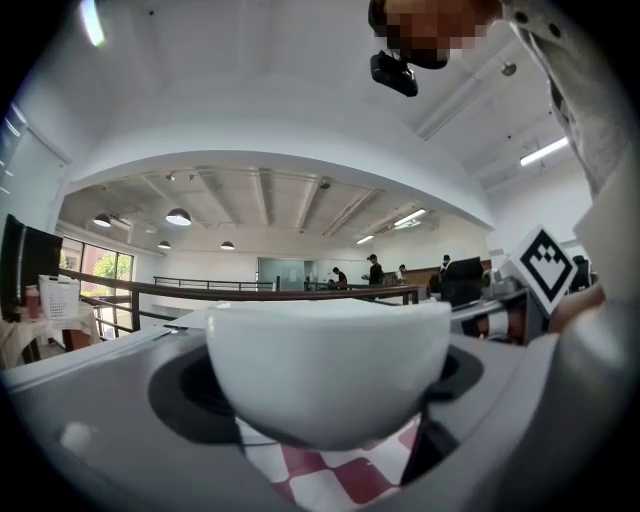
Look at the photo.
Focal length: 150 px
[request] how far away is the surface at (204, 194) from the camera in this shot
Answer in feet. Tell me briefly.
[reply] Looking through the camera, the surface at (204, 194) is about 11.1 ft away.
[request] how far away is the surface at (382, 169) from the camera in this shot
Answer in feet. Tell me briefly.
[reply] Looking through the camera, the surface at (382, 169) is about 4.9 ft away.
[request] how far away is the surface at (307, 178) from the camera in this shot
Answer in feet. Tell me briefly.
[reply] Looking through the camera, the surface at (307, 178) is about 10.4 ft away.
[request] how far away is the surface at (255, 272) from the camera in this shot
Answer in feet. Tell me briefly.
[reply] Looking through the camera, the surface at (255, 272) is about 16.2 ft away.
